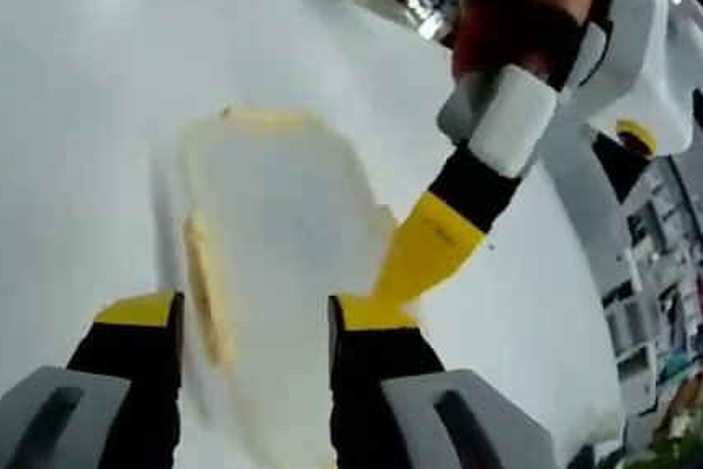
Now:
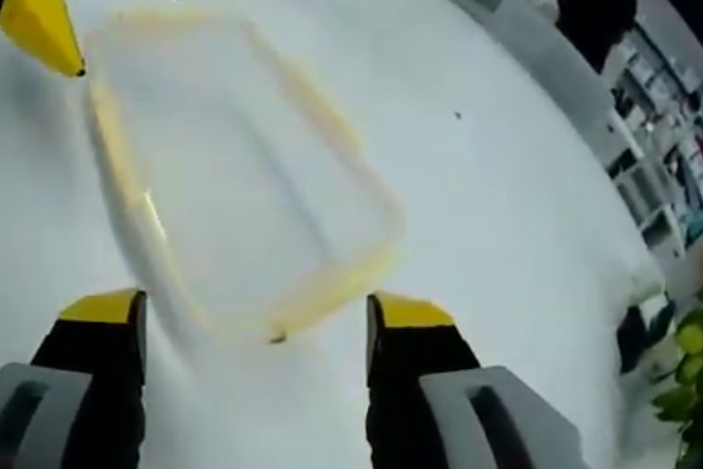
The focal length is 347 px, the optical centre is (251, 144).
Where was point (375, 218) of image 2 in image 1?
hidden
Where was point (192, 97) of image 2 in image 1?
[255, 181]
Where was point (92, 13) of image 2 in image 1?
[171, 49]
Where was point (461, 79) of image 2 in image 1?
hidden
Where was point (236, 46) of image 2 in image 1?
[306, 131]
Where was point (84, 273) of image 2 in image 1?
hidden
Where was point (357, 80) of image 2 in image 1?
[407, 192]
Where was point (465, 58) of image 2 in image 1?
hidden
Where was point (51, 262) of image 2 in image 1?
hidden
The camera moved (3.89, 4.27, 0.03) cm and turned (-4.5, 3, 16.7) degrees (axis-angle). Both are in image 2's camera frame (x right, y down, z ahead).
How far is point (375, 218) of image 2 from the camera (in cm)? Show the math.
Same point in image 1: hidden, so can't triangulate
Estimated depth ~ 22.8 cm
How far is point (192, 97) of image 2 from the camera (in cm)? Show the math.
Same point in image 1: (255, 181)
Lens distortion: small
With the camera's turn undone = (255, 181) rotated by (4.5, -3, -16.7) degrees = (244, 154)
Disparity in y = 154 - 97 = 57 px
Pixels from centre = 154 - 144 = 10 px
Depth = (focal length * move down - pixels from centre * move ahead) / disparity = (347 * 4.27 - 10 * 0.03) / 57 = (1481.69 - 0.3) / 57 = 1481.39 / 57 = 26.0 cm
